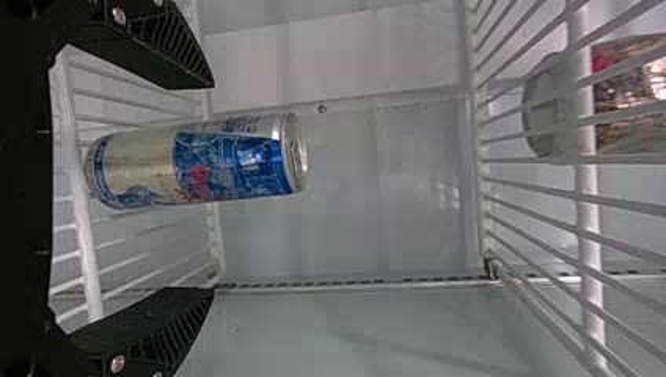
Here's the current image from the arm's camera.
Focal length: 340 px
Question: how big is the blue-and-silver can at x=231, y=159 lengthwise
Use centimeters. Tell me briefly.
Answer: The maximum extent of the blue-and-silver can at x=231, y=159 is roughly 14.0 centimeters.

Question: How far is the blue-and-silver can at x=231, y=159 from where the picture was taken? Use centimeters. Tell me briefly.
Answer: Looking through the camera, the blue-and-silver can at x=231, y=159 is about 19.7 centimeters away.

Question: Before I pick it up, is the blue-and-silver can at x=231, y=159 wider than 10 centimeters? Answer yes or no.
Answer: No.

